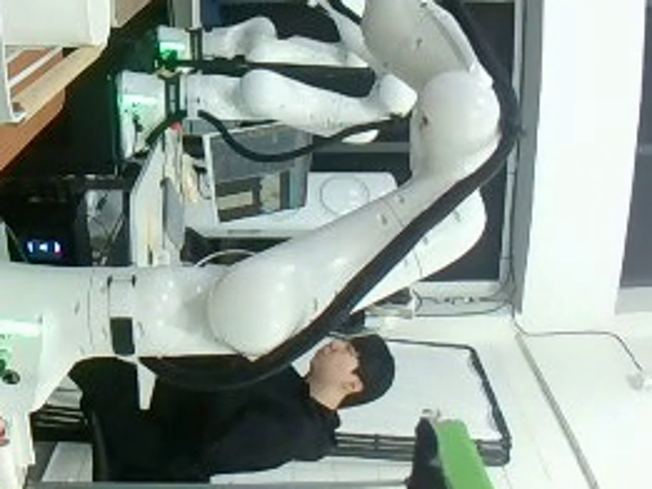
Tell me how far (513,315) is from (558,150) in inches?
38.54

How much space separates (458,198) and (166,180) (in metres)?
1.747

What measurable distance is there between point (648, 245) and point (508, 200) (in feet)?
2.969

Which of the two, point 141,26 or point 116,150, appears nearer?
point 116,150

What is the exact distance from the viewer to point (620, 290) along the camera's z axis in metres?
5.160

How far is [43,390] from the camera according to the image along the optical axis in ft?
3.453

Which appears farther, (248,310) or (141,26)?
(141,26)

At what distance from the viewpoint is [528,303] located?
5.041 metres

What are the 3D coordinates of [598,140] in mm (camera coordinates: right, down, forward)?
(1487, -538, 4753)

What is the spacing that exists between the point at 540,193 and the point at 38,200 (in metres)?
2.879

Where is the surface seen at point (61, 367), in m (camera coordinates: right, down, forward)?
(-0.311, 0.150, 1.038)

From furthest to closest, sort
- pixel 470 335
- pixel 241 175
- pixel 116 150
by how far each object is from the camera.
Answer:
pixel 470 335
pixel 241 175
pixel 116 150

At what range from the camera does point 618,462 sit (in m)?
3.851

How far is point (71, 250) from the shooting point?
2974mm

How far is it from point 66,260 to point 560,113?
9.311 feet

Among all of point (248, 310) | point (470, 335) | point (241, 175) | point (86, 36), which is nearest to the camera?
point (86, 36)

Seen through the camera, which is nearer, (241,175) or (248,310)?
(248,310)

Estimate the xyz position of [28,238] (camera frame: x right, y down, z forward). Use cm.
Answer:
(-99.5, -1.7, 293.0)

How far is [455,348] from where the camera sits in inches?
188.26

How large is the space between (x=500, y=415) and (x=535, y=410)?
0.199 metres

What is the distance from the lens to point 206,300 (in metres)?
1.035

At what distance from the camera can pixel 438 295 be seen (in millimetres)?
5244

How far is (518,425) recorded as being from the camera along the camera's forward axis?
415.7 centimetres
